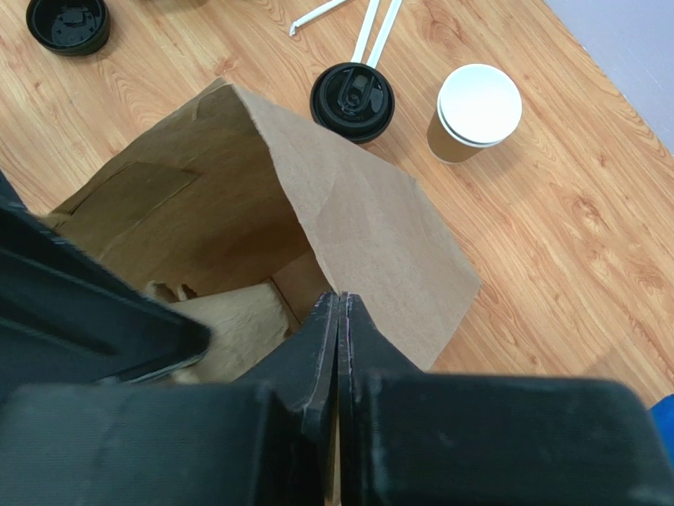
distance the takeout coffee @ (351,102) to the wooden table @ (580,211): 33.6 cm
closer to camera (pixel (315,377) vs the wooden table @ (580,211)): pixel (315,377)
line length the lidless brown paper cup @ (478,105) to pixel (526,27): 23.6 cm
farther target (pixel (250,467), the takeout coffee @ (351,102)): the takeout coffee @ (351,102)
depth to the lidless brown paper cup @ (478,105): 47.5 cm
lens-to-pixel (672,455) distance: 40.7 cm
